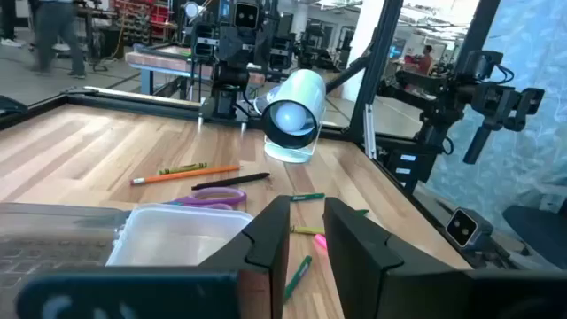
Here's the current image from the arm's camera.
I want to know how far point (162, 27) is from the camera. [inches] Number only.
174.6
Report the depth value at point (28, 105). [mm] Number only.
560
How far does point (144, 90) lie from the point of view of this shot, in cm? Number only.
162.4
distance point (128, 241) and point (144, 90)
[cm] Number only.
156.0
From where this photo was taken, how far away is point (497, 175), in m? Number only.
1.637
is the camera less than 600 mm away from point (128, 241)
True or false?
true
